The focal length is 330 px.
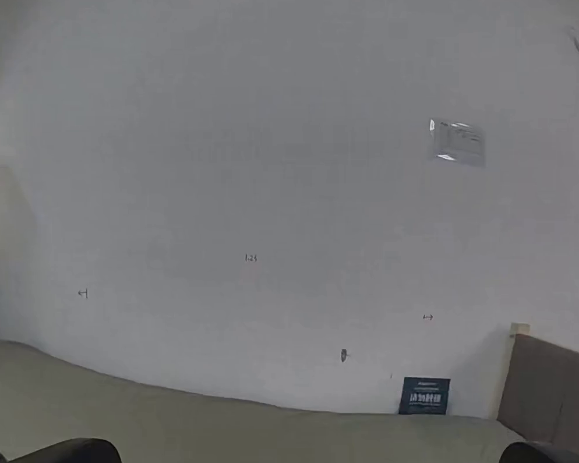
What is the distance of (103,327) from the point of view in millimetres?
1074

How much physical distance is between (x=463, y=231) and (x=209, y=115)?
983 millimetres

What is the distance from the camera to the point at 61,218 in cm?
113.6

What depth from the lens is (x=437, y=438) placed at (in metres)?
0.745

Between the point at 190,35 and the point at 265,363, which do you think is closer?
the point at 265,363

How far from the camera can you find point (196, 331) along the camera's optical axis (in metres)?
1.053

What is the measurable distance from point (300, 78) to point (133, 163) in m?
0.677

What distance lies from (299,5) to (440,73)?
2.047 ft

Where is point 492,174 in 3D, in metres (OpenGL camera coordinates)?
(0.738, 0.234, -1.065)

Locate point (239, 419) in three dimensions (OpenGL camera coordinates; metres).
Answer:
(-0.152, -0.524, -0.824)

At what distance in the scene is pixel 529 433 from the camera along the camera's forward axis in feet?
2.168

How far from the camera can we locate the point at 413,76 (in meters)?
1.121

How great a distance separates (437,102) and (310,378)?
3.578 ft

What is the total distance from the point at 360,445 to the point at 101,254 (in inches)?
42.43

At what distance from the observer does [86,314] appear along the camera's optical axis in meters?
1.085

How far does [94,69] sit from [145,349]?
1.194m

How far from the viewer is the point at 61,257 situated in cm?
111.8

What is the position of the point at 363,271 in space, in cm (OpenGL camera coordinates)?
(23.9, -12.8, -105.0)

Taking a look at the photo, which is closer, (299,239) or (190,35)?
(299,239)

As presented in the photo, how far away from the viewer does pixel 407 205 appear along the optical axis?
3.501 feet

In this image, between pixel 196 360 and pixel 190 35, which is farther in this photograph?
pixel 190 35
